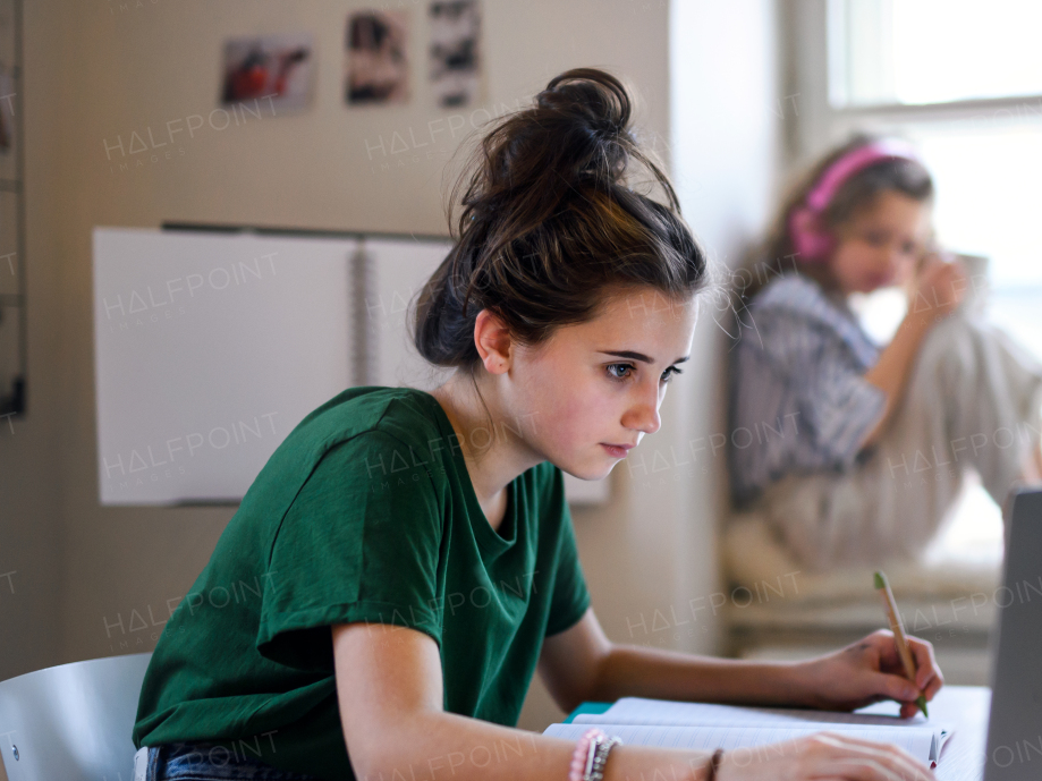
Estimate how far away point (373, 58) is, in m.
1.91
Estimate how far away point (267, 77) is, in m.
1.95
